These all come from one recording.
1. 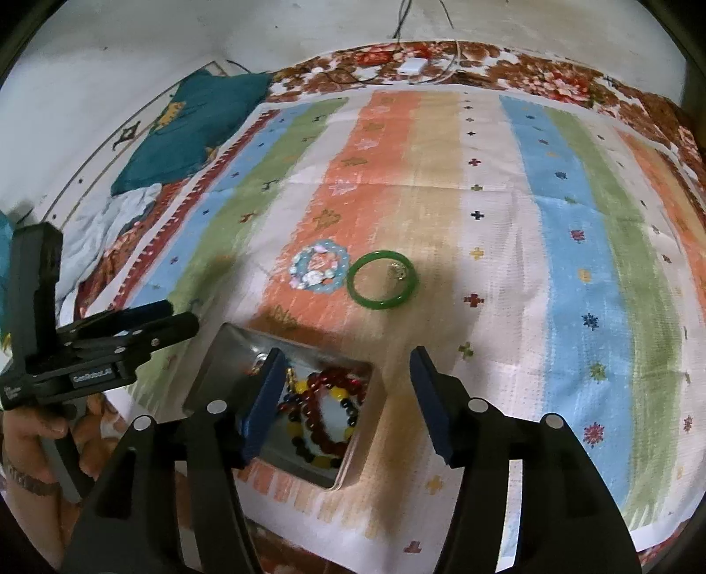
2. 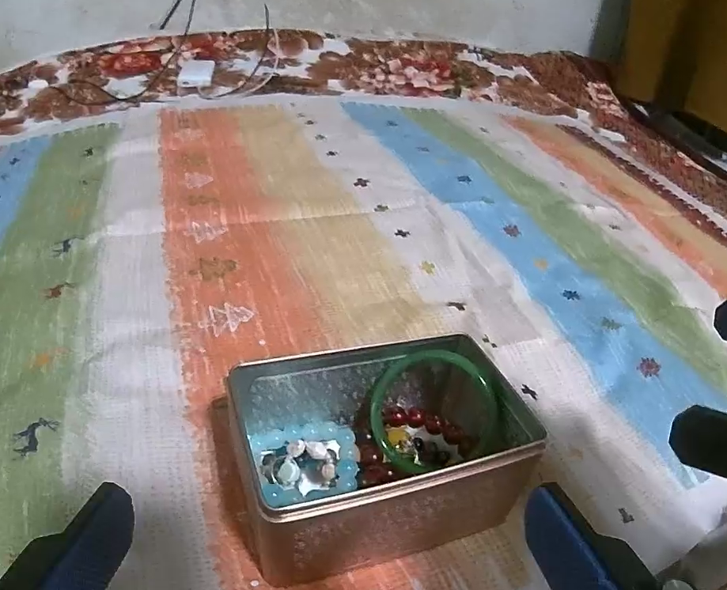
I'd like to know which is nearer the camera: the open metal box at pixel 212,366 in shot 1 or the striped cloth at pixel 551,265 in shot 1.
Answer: The open metal box.
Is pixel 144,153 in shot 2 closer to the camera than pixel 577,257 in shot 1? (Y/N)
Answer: N.
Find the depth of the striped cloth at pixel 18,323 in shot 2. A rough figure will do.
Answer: 33 cm.
